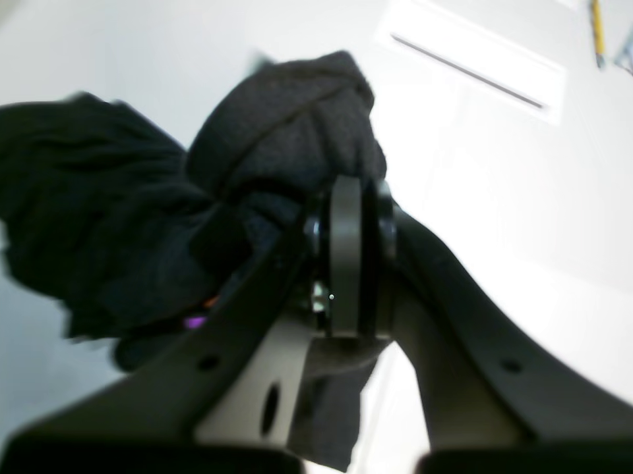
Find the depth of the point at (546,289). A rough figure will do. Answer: 32 centimetres
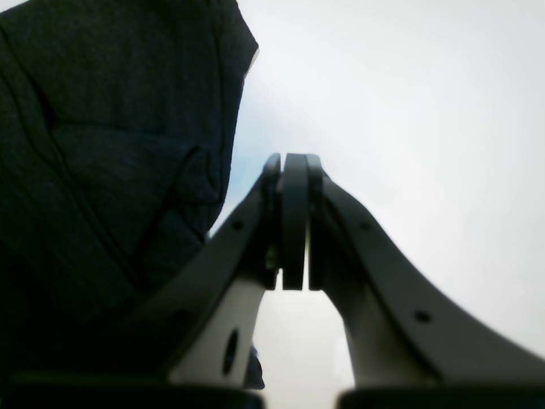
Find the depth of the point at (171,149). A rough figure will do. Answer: 18 centimetres
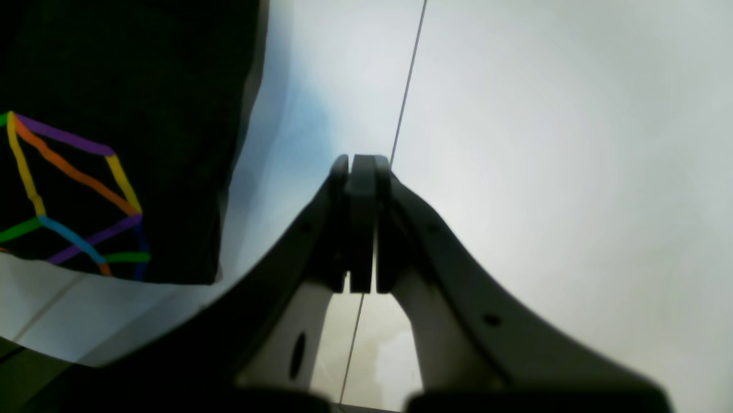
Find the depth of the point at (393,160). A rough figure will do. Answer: 20 centimetres
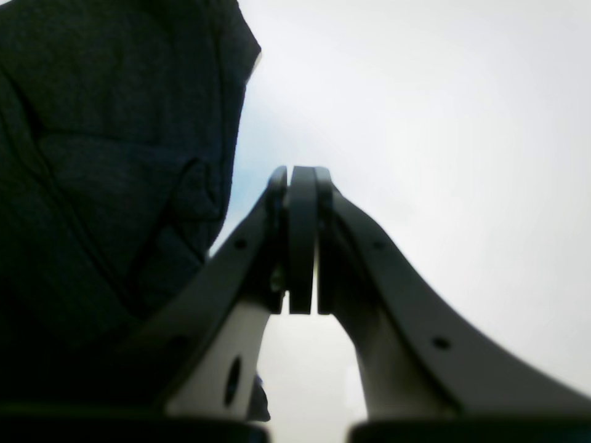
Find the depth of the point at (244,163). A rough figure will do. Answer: 18 centimetres
